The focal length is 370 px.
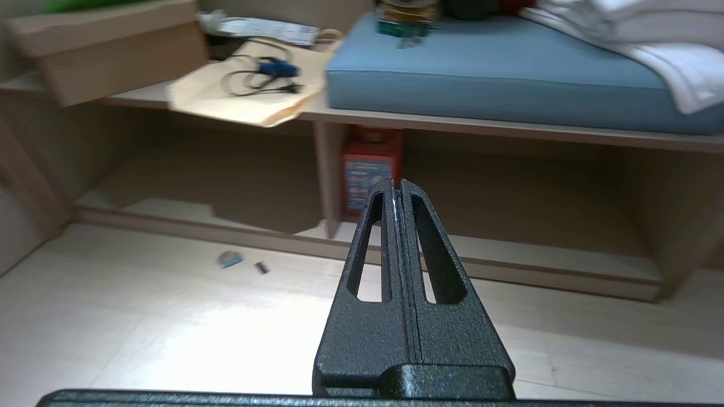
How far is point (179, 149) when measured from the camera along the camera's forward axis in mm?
1241

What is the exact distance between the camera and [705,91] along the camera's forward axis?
57.9 centimetres

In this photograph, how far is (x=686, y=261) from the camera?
76.8 centimetres

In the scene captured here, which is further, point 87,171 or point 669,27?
point 87,171

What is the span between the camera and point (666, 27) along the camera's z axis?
63.6 centimetres

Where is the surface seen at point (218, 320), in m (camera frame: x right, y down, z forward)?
(-0.335, 0.263, 0.842)

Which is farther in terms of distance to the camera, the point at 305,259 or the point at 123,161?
the point at 123,161

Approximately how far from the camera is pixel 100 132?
1097 millimetres

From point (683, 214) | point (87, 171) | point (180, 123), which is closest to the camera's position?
point (683, 214)

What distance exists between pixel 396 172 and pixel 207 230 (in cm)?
53.3

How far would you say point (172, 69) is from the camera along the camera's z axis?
83.8 cm

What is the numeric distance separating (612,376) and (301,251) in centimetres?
74.1

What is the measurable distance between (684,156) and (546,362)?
0.538 metres

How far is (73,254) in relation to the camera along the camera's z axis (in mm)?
988

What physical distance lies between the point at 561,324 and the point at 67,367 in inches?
42.42

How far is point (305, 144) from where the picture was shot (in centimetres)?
124.2

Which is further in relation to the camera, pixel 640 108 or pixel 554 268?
pixel 554 268

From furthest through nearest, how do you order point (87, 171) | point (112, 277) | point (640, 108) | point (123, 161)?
point (123, 161)
point (87, 171)
point (112, 277)
point (640, 108)

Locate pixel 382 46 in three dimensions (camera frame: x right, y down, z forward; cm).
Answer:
(3.6, -31.6, 72.4)

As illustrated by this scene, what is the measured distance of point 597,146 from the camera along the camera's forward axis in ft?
3.724

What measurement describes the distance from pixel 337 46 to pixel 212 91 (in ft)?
1.315

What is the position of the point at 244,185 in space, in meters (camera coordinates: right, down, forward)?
(-0.355, -0.063, 1.090)

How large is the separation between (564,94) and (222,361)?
0.850 metres
